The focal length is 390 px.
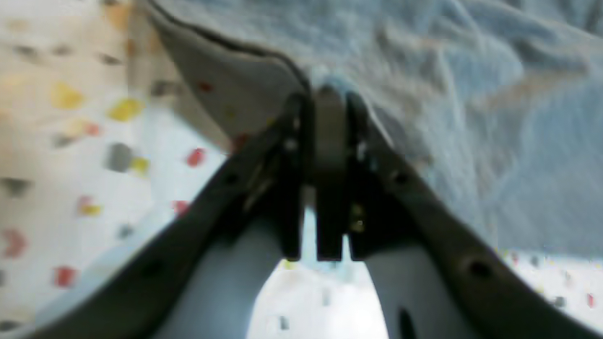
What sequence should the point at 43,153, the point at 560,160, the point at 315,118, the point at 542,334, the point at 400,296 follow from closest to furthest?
the point at 542,334, the point at 400,296, the point at 315,118, the point at 43,153, the point at 560,160

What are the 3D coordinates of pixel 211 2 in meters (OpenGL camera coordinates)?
(-0.045, 0.084, -0.193)

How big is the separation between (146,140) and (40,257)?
65 millimetres

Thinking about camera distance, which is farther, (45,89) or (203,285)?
(45,89)

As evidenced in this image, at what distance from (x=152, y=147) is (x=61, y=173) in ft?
0.13

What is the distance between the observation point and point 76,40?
0.19 m

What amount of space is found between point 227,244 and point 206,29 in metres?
0.14

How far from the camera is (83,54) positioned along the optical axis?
0.616 feet

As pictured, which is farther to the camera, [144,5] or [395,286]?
[144,5]

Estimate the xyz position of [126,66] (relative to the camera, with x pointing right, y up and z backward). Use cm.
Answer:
(-8.5, 5.1, -19.3)

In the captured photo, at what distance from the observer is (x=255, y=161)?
9.3cm

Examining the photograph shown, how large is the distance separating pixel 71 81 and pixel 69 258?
0.264 ft

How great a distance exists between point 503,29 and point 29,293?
11.55 inches

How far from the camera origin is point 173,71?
0.20 m

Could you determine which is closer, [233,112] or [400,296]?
[400,296]

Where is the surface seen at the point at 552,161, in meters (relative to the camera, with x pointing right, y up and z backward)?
(0.167, 0.005, -0.253)

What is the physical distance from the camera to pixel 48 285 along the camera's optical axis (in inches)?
6.84

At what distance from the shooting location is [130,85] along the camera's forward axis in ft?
0.63

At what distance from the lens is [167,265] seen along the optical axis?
0.216 feet

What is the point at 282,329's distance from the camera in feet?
0.65

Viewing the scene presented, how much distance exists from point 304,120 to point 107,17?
141 millimetres

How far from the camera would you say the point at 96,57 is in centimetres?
18.9

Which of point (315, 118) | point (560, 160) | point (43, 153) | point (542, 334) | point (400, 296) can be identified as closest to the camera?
point (542, 334)
